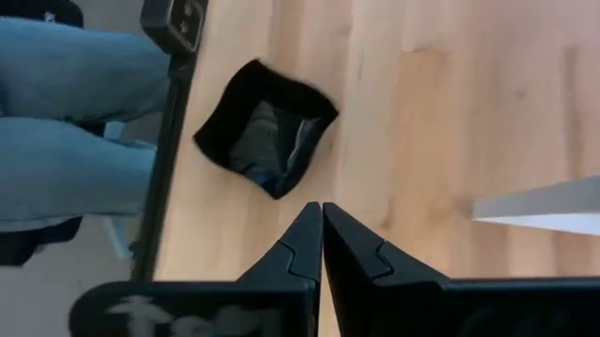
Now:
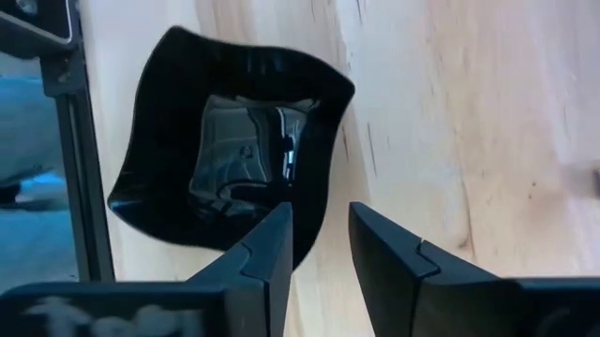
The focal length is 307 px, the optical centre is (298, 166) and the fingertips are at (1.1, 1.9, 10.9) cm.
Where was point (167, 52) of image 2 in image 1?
[246, 74]
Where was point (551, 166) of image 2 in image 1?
[447, 194]
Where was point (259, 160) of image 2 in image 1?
[276, 143]
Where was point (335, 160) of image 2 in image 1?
[318, 153]
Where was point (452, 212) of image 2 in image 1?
[382, 204]
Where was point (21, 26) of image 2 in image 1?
[175, 36]
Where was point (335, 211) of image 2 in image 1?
[312, 180]
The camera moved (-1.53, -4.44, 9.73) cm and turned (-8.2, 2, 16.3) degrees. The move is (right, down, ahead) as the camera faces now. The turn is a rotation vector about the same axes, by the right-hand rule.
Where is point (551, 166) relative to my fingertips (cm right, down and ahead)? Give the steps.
Match in image 1: (447, 194)
Lens distortion: small
Corrected for the turn = (447, 194) rotated by (8.2, -2, -16.3) degrees = (431, 109)
Disparity in x = 431 - 551 = -120 px
Pixels from centre = 431 - 298 = 133 px
Depth = (focal length × move right - pixels from centre × move ahead) / disparity = (307 × (-1.53) - 133 × 9.73) / (-120) = (-469.71 - 1294.09) / (-120) = -1763.8 / (-120) = 14.7 cm
Right of the camera ≈ 12.3 cm
Down from the camera ≈ 0.0 cm
Offset = (right, down, depth) - fingertips = (12.3, 0.0, 14.7) - (1.1, 1.9, 10.9) = (11.2, -1.9, 3.8) cm
Would closing now pinch that exact spot? no
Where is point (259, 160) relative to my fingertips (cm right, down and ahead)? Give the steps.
Match in image 1: (276, 143)
Lens distortion: small
Corrected for the turn = (276, 143) rotated by (8.2, -2, -16.3) degrees = (253, 107)
Disparity in y = 107 - 160 = -53 px
Pixels from centre = 107 - 166 = -59 px
Depth = (focal length × move down - pixels from centre × move ahead) / disparity = (307 × (-4.44) - (-59) × 9.73) / (-53) = (-1363.08 - (-574.07)) / (-53) = -789.01 / (-53) = 14.9 cm
Right of the camera = (x - centre x) × depth / focal length = (259 - 298) × 14.9 / 307 = -1.9 cm
Down from the camera = (y - centre y) × depth / focal length = (160 - 166) × 14.9 / 307 = -0.3 cm
Offset = (right, down, depth) - fingertips = (-1.9, -0.3, 14.9) - (1.1, 1.9, 10.9) = (-3.0, -2.2, 4.0) cm
Would closing now pinch that exact spot? no
